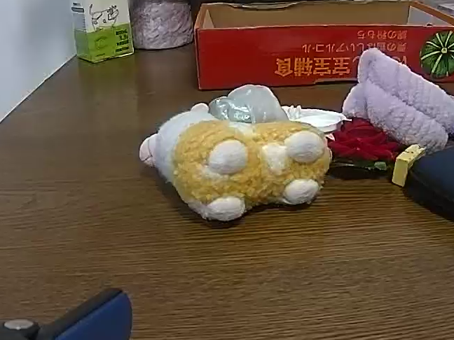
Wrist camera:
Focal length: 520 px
If you push the lilac towel at pixel 412,110 toward the centre of the photo, on which side of it are you, right or left? Return JSON. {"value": "right"}
On which side should I place a label so it stays clear of the red cardboard box at pixel 299,43, right or left? Return JSON. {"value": "left"}
